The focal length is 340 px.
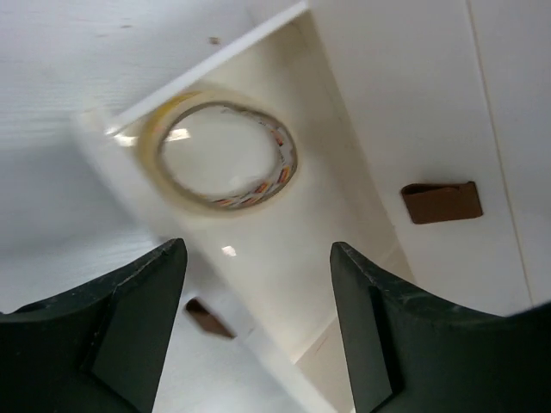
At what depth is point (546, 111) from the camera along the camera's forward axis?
11.9 centimetres

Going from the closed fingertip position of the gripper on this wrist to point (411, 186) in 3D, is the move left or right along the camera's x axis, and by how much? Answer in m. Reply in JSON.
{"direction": "right", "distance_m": 0.083}

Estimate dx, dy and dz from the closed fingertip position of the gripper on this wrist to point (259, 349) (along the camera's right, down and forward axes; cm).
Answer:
(0.0, 5.9, 3.3)

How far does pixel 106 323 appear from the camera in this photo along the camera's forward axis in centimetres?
8.0

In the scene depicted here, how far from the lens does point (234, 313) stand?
17.1 centimetres

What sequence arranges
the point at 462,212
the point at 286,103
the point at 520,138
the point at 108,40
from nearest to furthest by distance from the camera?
the point at 520,138, the point at 462,212, the point at 108,40, the point at 286,103

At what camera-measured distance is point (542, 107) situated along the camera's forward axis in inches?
4.68

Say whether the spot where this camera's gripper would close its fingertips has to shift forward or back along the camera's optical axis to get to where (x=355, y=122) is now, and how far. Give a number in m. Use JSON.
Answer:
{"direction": "forward", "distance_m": 0.042}

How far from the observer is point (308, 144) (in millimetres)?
268

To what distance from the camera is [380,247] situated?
32.6cm

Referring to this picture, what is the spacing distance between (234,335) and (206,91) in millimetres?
147

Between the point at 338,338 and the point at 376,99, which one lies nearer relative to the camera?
the point at 376,99

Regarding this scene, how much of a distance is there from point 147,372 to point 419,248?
181 mm

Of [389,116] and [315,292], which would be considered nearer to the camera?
[389,116]

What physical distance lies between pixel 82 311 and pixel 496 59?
0.150 metres

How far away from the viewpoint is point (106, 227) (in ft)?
0.671

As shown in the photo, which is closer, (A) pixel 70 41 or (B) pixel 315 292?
(A) pixel 70 41

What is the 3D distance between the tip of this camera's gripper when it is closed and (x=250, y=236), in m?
0.107

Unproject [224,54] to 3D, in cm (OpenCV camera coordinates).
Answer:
(-2.9, -10.0, 21.7)

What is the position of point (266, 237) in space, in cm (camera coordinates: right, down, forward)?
(-0.2, 2.2, 26.4)

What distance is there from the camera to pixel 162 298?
120 mm

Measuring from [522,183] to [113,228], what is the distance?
215mm

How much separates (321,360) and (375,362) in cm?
24.8

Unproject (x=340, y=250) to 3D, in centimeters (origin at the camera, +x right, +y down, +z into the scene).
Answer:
(2.8, 1.6, 13.0)

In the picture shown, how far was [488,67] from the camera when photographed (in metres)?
0.122

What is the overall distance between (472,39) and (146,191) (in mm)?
137

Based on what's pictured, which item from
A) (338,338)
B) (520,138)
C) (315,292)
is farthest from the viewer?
(338,338)
